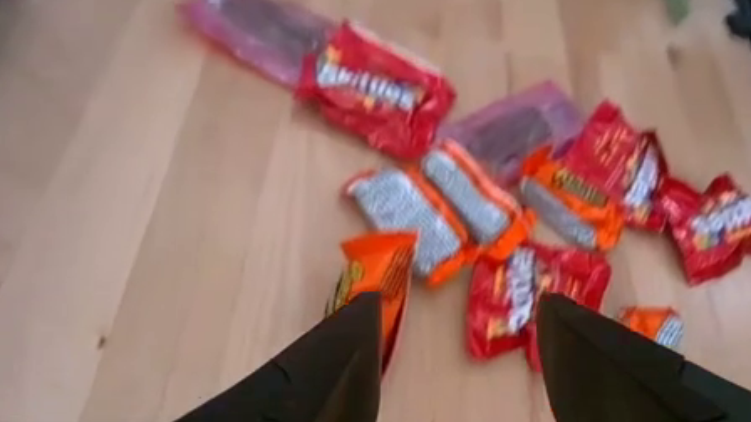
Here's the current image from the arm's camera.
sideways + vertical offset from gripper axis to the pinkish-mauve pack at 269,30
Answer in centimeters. left: 10 centimeters and up: 5 centimeters
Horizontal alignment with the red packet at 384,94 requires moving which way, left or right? left
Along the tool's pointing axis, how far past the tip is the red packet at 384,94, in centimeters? around 23 centimeters
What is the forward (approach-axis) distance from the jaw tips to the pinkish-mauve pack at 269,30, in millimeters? around 252 millimeters
